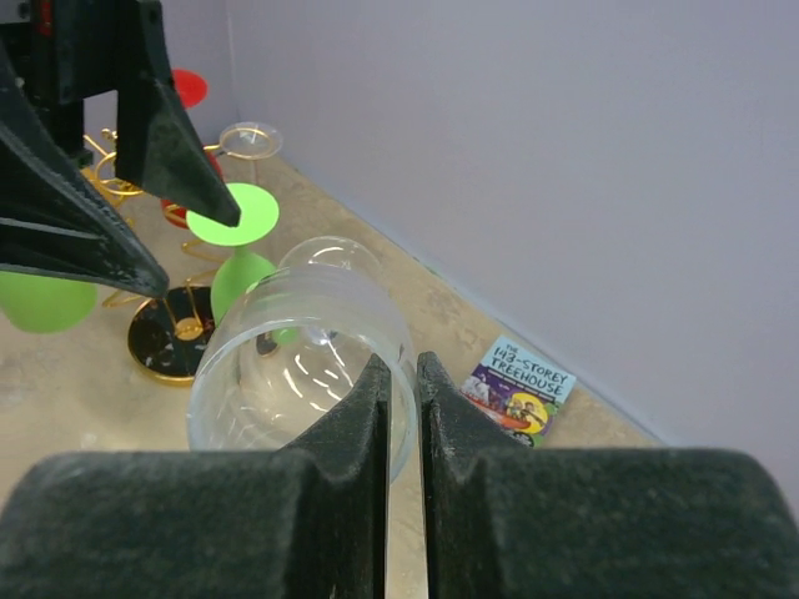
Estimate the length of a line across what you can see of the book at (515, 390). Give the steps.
Physical span: about 12.8 cm
Endpoints: (476, 368), (556, 414)
Span in the image = sqrt((556 - 476)^2 + (414 - 368)^2) = 92 px
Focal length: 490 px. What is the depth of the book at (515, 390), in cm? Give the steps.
Distance from the camera = focal length * physical span / span in the image = 490 * 12.8 / 92 = 68.2 cm
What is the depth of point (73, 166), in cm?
19.9
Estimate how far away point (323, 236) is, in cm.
83.2
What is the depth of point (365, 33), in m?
0.677
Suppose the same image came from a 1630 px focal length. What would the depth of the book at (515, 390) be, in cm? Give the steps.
Distance from the camera = focal length * physical span / span in the image = 1630 * 12.8 / 92 = 226.8 cm
